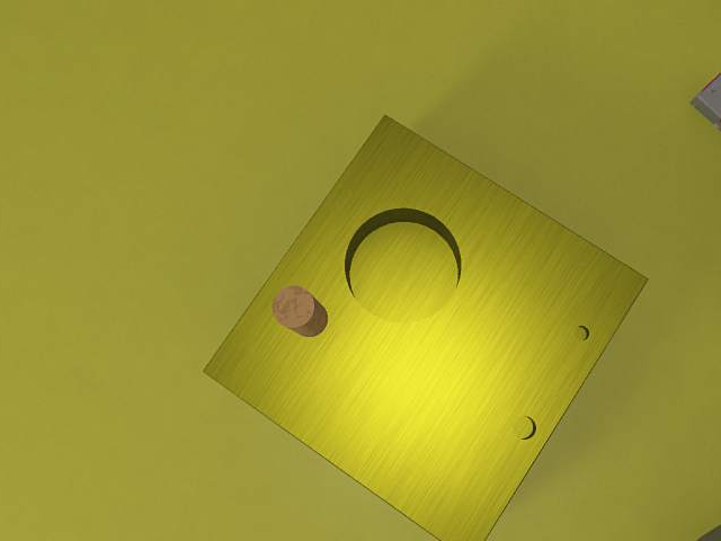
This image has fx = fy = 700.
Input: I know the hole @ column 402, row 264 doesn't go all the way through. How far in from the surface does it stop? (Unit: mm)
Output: ~24 mm.
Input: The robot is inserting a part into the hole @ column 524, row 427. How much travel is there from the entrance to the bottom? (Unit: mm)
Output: ~8 mm.
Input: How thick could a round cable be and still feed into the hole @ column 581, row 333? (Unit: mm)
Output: ~6 mm.
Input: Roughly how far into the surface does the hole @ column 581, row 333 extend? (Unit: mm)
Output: ~5 mm.
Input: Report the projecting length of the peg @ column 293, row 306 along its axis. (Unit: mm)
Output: ~40 mm.
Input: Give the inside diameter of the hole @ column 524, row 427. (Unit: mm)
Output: ~9 mm.
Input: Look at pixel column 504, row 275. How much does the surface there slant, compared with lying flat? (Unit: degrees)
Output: ~0 deg.
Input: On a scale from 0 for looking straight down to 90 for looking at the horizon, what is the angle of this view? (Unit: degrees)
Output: ~11 deg.
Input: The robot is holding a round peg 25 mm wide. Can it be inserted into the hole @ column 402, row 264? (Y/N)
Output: Y.
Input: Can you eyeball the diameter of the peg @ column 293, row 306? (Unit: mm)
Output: ~16 mm.
